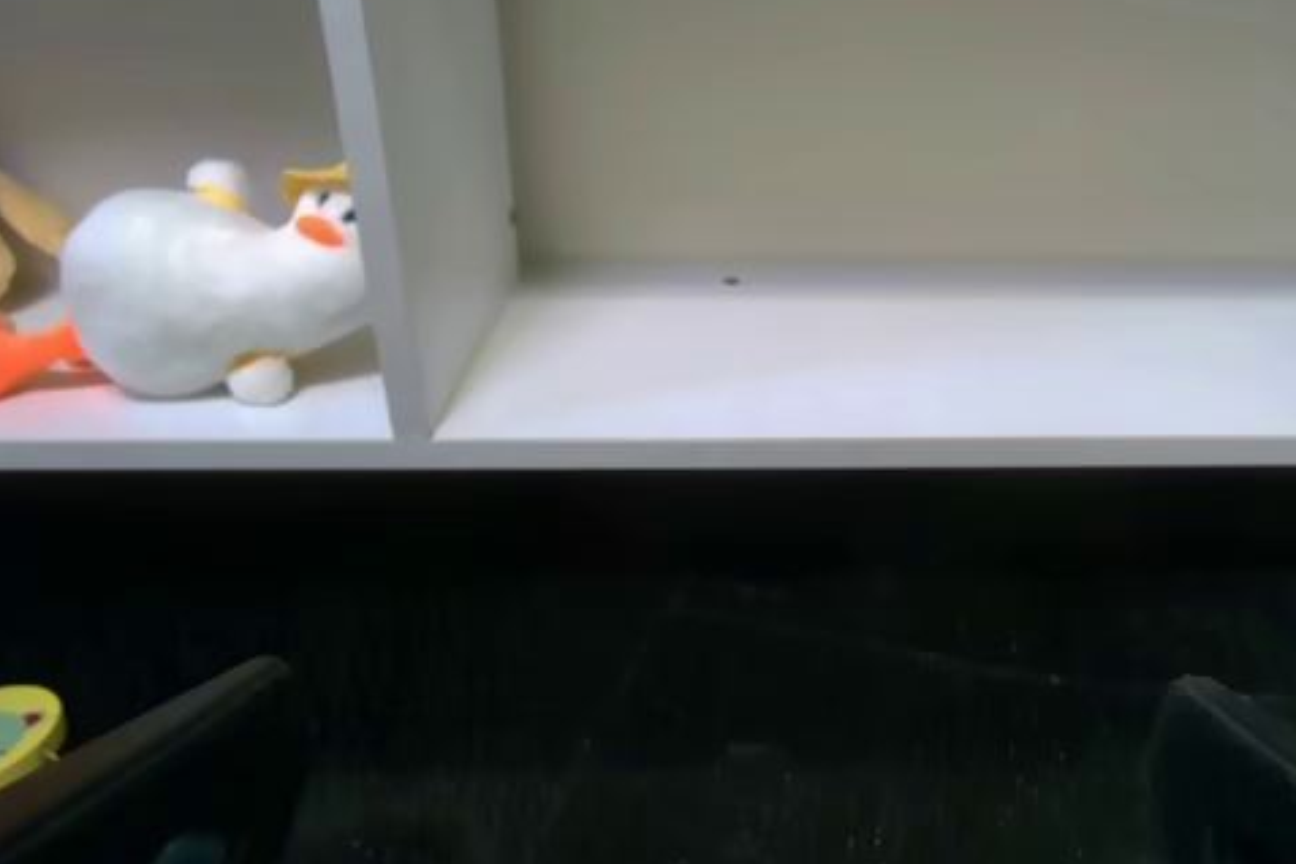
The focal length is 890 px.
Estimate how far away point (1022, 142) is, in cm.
46.2
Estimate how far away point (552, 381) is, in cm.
35.6
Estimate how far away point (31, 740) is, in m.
0.284
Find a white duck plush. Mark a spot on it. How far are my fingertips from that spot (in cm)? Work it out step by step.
Where the fingertips would meet: pixel (731, 684), depth ~ 9.9 cm
White duck plush: pixel (210, 292), depth ~ 31.4 cm
Ahead = object depth - fingertip depth = 31.4 - 9.9 = 21.5 cm
Right of the fingertips ~ -18.4 cm
Down from the fingertips ~ -7.3 cm
Total distance = sqrt(ahead**2 + right**2 + down**2) = sqrt(21.5**2 + (-18.4)**2 + (-7.3)**2) = 29.2 cm
